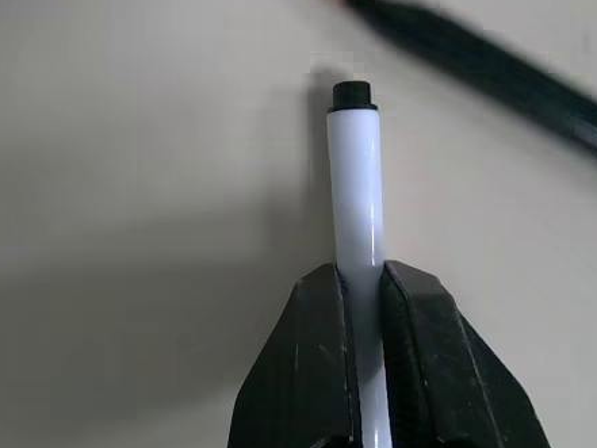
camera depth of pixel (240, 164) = 4 inches
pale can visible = no
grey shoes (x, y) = not in frame
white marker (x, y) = (354, 190)
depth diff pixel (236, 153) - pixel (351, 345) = 1 inch
